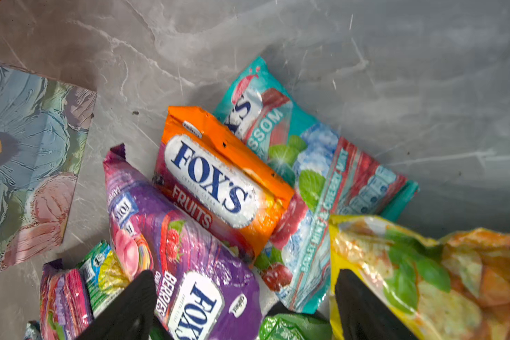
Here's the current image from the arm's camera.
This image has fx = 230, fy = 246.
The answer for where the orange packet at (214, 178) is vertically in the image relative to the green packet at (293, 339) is up.
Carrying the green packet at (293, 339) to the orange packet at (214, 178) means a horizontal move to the left in the frame.
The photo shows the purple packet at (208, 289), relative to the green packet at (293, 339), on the left.
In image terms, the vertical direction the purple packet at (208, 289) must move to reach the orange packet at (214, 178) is up.
